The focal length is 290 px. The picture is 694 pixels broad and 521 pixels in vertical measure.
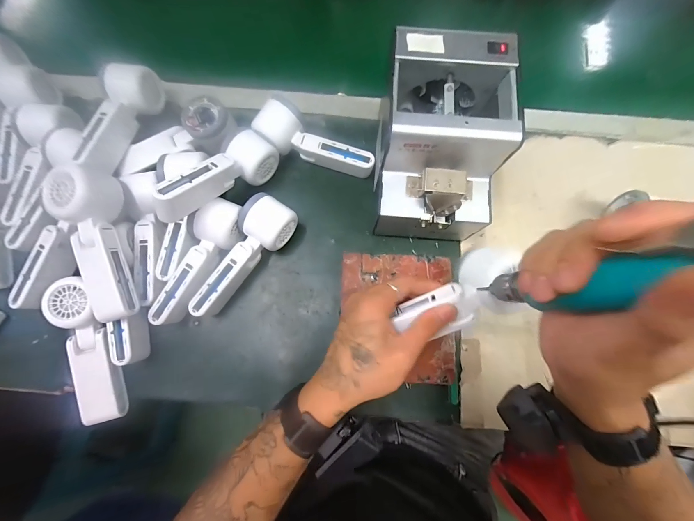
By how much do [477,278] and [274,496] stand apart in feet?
0.900

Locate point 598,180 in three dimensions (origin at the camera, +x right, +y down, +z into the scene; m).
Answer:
(0.354, -0.113, 0.413)

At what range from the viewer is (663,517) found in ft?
0.723

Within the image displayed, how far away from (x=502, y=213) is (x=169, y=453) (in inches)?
44.18

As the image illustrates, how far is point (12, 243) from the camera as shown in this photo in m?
0.343

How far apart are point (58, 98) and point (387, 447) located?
0.681 meters

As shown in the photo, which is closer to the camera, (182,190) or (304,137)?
(182,190)

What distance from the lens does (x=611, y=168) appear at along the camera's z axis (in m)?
0.415

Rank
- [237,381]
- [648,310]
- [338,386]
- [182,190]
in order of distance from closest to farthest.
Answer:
1. [648,310]
2. [338,386]
3. [182,190]
4. [237,381]

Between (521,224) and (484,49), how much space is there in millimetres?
226

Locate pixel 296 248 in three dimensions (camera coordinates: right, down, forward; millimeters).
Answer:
(-69, -16, 396)

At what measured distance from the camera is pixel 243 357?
36.7 cm

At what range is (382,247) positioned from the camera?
15.60 inches

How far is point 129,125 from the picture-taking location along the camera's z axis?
1.257ft

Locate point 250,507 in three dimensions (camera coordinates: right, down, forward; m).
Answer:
(-0.085, 0.217, 0.258)

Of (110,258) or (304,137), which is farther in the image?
(304,137)

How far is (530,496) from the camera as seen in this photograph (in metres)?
0.688

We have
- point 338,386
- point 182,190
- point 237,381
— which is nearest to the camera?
point 338,386

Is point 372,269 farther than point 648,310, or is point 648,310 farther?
point 372,269

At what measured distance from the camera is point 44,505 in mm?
591

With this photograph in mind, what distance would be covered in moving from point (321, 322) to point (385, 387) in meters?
0.146

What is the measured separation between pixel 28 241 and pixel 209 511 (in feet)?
1.212

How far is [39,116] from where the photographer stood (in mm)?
366
